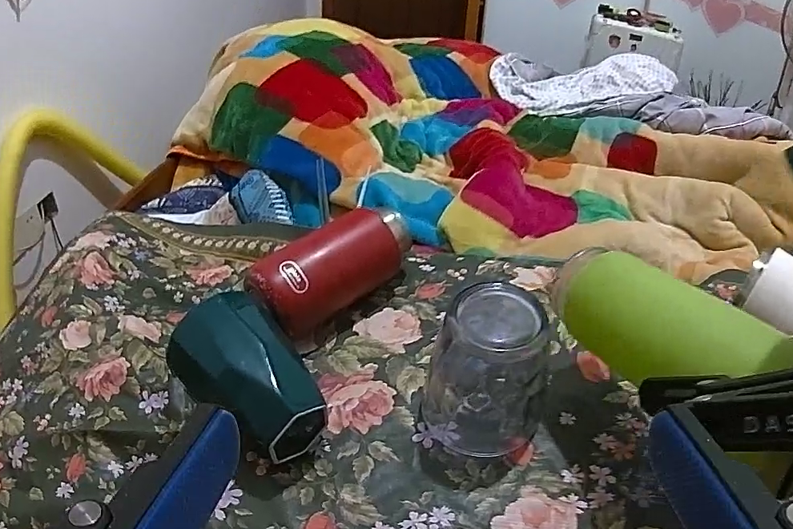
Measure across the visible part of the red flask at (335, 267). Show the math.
True span ≈ 5.8 cm
Opposite edges: (312, 232), (357, 299)
Apparent span = √((357 - 312)² + (299 - 232)²) = 81 px
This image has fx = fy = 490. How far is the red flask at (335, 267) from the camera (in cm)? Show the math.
Depth = focal length × true span / apparent span = 490 × 5.8 / 81 = 35.1 cm
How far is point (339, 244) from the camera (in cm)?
34.0
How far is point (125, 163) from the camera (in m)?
1.212
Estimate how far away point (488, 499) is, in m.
0.254
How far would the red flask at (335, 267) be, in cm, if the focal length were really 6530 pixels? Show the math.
Depth = focal length × true span / apparent span = 6530 × 5.8 / 81 = 467.6 cm
